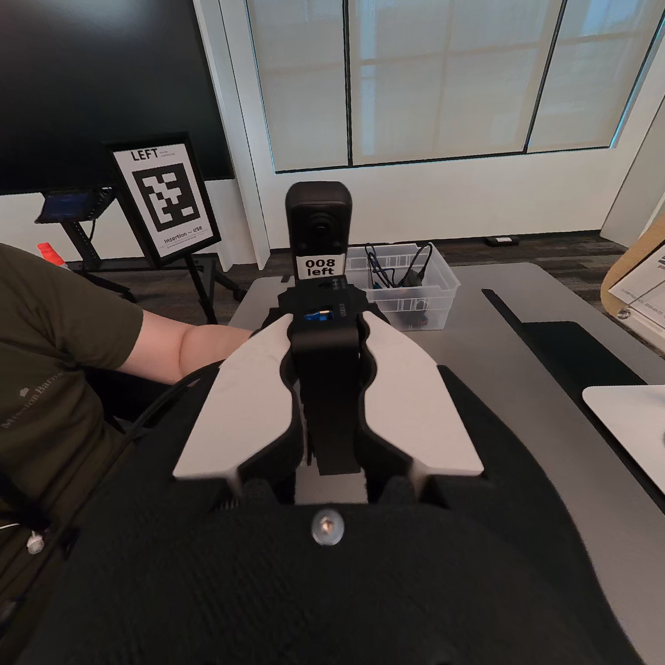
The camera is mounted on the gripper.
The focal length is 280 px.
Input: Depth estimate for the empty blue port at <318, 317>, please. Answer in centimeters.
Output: Looks like 11.3 centimeters.
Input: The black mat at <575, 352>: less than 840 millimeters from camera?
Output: yes
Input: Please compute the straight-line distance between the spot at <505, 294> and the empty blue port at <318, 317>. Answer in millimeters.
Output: Around 652 millimeters.
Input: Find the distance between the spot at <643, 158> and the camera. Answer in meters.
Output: That's 2.359 meters.
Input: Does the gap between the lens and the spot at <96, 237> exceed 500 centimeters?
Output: no
